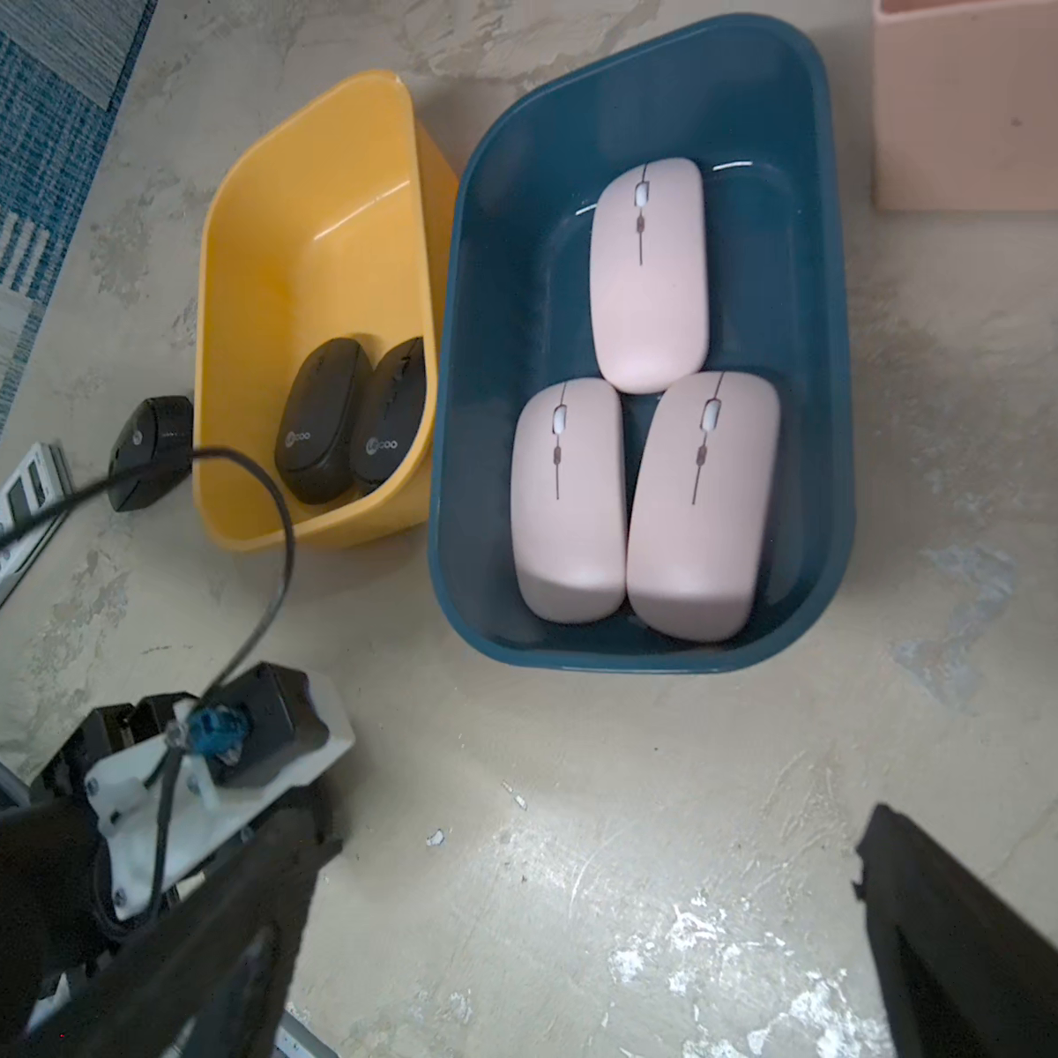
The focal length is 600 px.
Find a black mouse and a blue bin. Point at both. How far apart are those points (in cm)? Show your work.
Black mouse: at (322, 406), depth ≈ 35.5 cm
Blue bin: at (715, 93), depth ≈ 26.3 cm
Gap in the image plane ≈ 24.2 cm
Depth gap = 35.5 − 26.3 = 9.2 cm
Total distance = √(gap in the image plane² + depth gap²) = √(24.2² + 9.2²) = 25.9 cm
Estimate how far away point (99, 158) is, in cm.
64.3
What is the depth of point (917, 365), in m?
0.25
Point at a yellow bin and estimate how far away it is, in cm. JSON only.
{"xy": [327, 233], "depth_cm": 41.6}
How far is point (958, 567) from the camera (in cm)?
23.0
